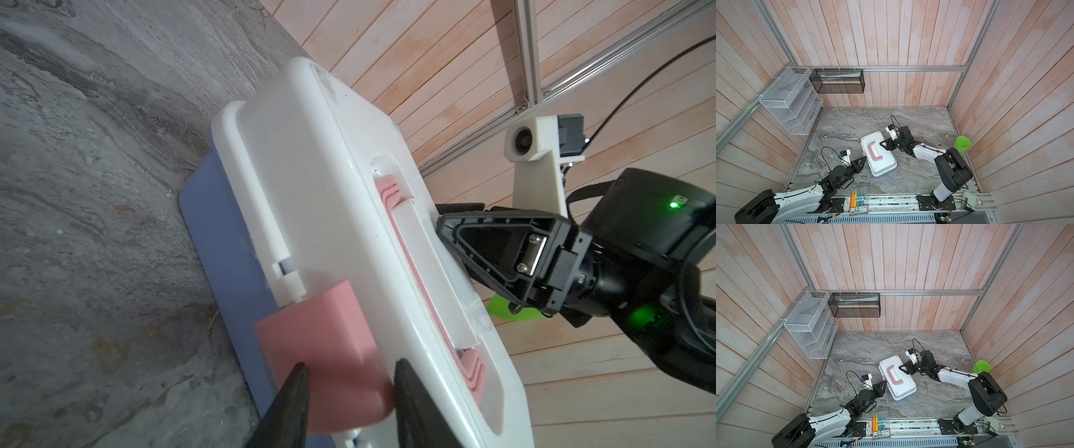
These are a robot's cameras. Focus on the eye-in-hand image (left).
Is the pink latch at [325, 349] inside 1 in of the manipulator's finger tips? yes
